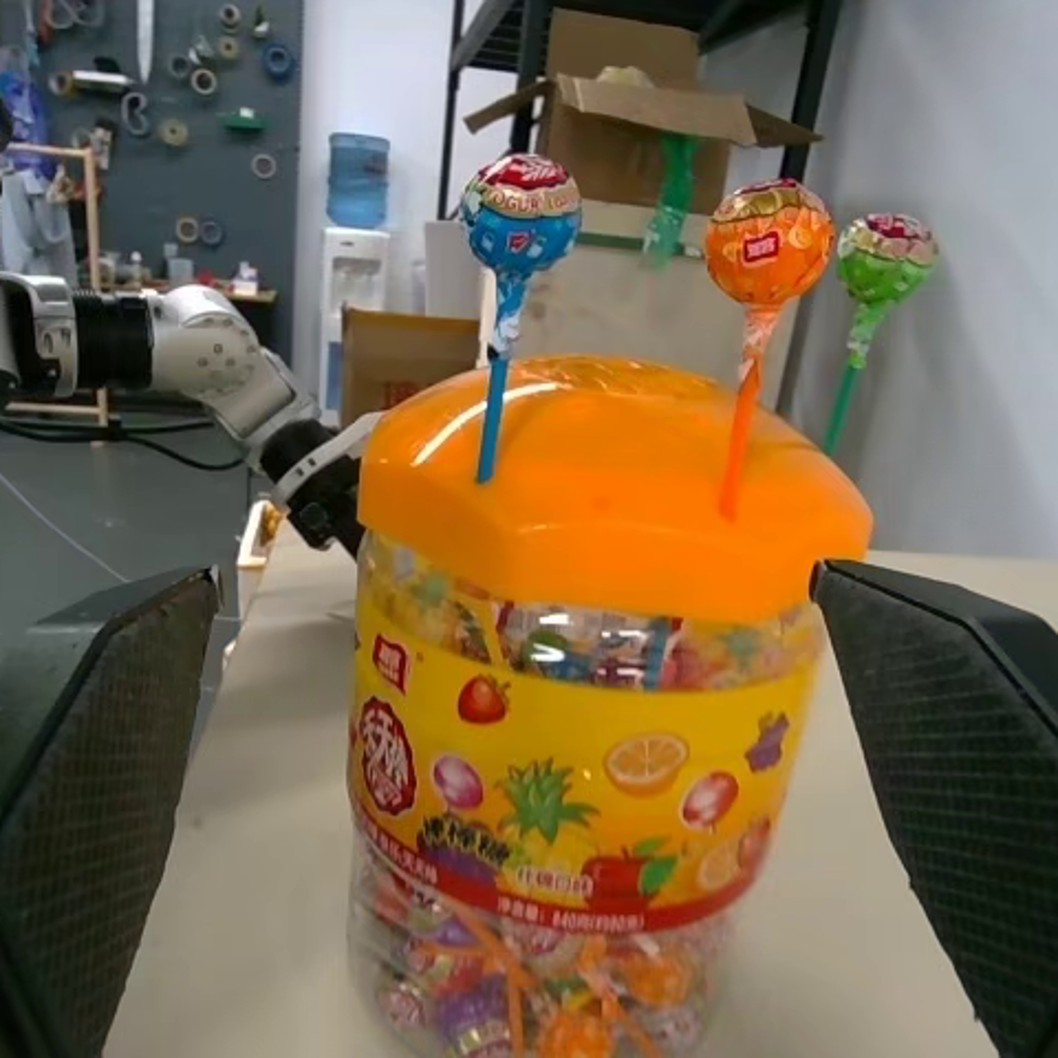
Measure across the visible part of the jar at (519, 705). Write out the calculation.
Actual size ≈ 12.6 cm
Edges: (353, 700), (805, 716)
Apparent size = √((805 - 353)² + (716 - 700)²) = 452 px
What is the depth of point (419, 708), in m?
0.225
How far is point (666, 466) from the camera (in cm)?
20.7
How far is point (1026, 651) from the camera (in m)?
0.071
